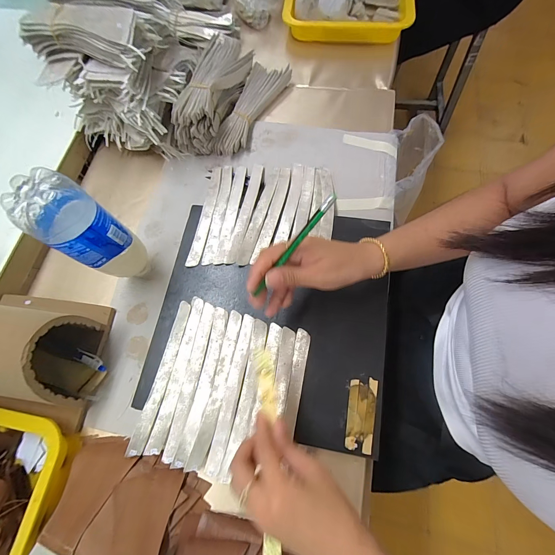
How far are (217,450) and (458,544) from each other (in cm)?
102.7

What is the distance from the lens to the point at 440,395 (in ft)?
1.19

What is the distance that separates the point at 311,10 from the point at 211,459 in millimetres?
797

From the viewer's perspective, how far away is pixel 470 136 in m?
1.39

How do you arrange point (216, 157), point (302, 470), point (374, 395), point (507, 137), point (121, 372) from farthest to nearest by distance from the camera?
point (507, 137), point (216, 157), point (121, 372), point (374, 395), point (302, 470)

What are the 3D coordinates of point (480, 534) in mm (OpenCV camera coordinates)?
(627, 796, 900)

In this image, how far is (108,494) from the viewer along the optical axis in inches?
12.97

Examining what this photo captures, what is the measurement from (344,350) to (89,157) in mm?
560

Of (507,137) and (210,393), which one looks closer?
(210,393)

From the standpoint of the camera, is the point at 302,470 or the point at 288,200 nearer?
the point at 302,470

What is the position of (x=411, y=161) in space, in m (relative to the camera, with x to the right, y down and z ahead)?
(0.294, -0.254, 0.638)

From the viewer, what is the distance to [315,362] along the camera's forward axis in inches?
14.58

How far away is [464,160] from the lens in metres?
1.34

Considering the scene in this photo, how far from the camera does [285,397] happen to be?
1.161 ft

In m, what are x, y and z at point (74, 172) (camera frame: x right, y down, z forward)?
(-0.374, -0.195, 0.538)

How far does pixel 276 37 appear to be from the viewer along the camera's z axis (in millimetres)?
608

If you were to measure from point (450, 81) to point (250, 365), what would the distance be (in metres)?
1.56

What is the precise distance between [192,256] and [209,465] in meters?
0.27

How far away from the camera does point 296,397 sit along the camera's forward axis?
1.161ft

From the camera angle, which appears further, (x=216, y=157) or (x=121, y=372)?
(x=216, y=157)

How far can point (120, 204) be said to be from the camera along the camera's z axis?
501 mm

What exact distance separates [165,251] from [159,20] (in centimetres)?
32.2

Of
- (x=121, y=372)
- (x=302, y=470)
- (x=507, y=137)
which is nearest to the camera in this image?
(x=302, y=470)
